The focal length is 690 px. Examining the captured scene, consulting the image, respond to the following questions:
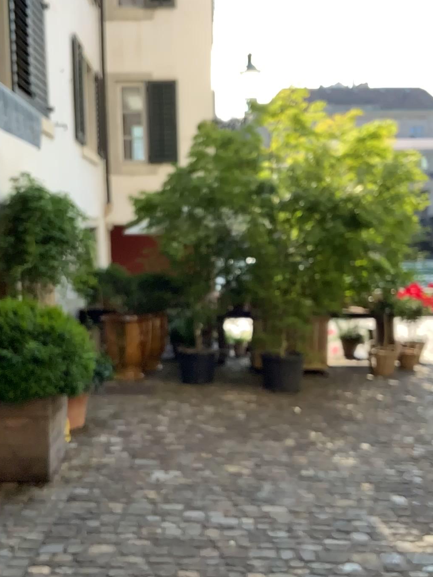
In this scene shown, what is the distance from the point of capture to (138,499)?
13.0 feet

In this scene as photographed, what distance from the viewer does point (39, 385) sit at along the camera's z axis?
4.21m

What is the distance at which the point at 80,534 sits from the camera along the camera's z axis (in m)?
3.43

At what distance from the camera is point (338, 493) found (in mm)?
4181

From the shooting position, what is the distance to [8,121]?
3170 millimetres

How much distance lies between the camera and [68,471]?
4.49 metres

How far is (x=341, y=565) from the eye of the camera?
3168 millimetres

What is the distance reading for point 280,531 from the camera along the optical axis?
11.7 ft

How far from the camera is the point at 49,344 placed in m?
4.30
